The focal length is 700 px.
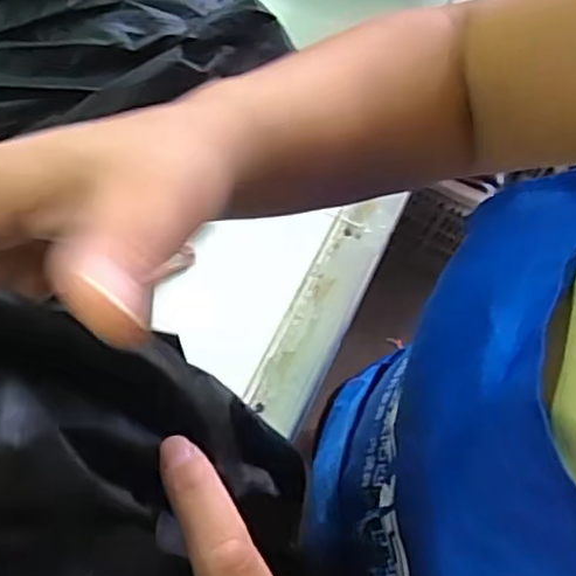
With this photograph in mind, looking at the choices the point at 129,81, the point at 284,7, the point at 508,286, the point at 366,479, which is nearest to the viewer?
the point at 508,286

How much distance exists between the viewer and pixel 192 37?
2.097 feet

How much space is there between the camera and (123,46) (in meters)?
0.641

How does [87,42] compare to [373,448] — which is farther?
[87,42]

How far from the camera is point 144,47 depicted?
0.648 m

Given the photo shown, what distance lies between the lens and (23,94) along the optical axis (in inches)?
23.77

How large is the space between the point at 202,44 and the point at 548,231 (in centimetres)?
46.2

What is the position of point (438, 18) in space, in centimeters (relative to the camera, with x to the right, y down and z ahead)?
(7.8, -14.0, 35.5)

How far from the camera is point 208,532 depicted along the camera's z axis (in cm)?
21.2

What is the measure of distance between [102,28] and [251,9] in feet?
0.491

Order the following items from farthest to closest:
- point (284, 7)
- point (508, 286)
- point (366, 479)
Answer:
point (284, 7) → point (366, 479) → point (508, 286)

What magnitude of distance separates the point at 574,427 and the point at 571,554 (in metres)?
0.039

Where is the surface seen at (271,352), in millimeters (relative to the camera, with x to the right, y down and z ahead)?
(-16, 53, 611)

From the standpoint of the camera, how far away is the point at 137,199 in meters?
0.171

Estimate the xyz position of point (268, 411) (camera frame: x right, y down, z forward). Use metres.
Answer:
(-0.018, 0.099, 0.590)

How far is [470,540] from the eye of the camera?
0.261 m

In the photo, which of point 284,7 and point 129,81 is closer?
point 129,81

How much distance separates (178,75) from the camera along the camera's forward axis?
0.634 meters

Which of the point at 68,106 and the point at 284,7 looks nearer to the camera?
the point at 68,106

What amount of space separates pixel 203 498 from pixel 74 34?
54.0 centimetres

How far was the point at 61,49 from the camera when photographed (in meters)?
0.620

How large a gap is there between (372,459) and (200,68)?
39.8 centimetres

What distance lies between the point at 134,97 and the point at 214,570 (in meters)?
0.510
